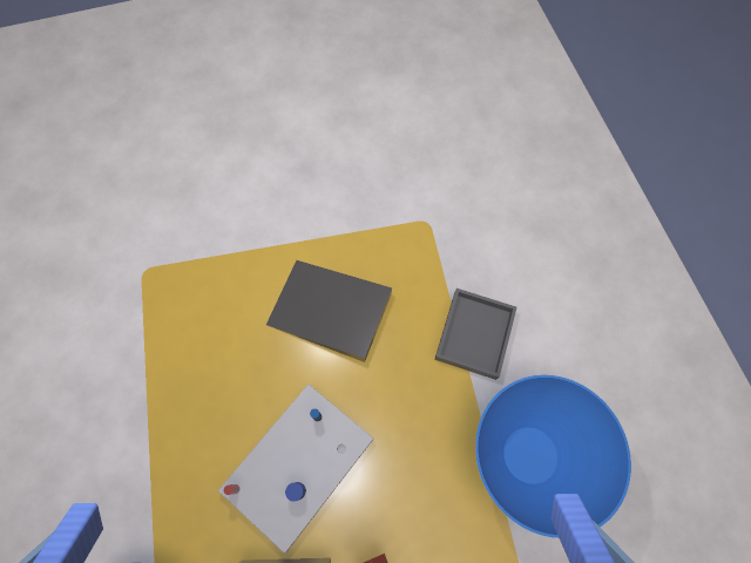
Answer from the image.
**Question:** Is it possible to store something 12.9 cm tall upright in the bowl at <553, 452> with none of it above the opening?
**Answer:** No

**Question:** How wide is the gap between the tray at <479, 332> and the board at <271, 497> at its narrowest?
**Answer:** 11.1 cm

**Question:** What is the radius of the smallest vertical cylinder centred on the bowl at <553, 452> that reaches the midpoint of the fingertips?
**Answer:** 18.3 cm

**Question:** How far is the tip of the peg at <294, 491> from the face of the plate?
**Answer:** 2.6 cm

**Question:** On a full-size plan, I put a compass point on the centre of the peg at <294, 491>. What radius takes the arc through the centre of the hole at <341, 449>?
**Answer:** 5.9 cm

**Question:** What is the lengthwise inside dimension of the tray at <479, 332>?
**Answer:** 7.7 cm

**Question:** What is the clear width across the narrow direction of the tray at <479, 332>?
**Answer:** 6.4 cm

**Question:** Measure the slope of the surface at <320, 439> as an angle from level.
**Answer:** 0°

